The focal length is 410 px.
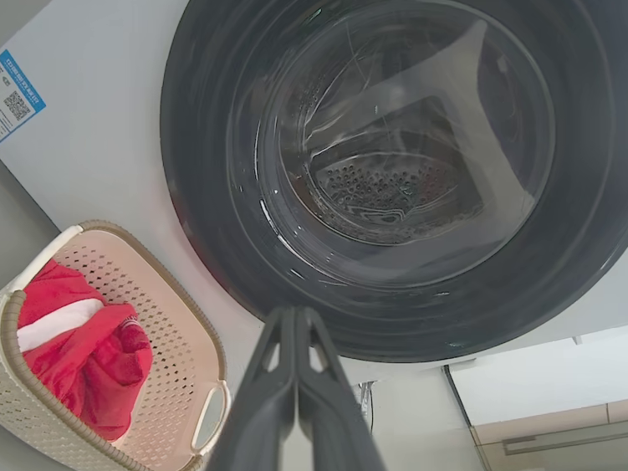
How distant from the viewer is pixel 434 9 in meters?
0.36

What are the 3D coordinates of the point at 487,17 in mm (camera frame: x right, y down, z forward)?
(147, -184, 358)

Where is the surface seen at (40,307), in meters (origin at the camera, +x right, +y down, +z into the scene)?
(-0.273, 0.072, 0.389)

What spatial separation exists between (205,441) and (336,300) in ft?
0.72

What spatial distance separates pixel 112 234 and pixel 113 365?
0.470 ft

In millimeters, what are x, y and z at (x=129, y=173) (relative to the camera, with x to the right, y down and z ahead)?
(-204, -68, 442)

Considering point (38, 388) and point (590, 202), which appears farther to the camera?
point (590, 202)

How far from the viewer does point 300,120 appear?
43.5cm

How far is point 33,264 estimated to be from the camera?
1.077 ft

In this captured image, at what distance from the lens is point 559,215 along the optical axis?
409mm

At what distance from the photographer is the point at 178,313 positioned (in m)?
0.52

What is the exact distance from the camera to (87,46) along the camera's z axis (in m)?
0.38

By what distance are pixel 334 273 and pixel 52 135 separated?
351mm

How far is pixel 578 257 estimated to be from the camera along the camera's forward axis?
400 mm

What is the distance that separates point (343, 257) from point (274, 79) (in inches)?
8.35

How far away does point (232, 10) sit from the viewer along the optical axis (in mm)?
342

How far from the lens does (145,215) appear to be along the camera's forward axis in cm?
46.6

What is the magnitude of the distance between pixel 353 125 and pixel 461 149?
11.3cm

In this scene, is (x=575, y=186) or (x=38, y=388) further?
(x=575, y=186)

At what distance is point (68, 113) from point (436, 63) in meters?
0.38
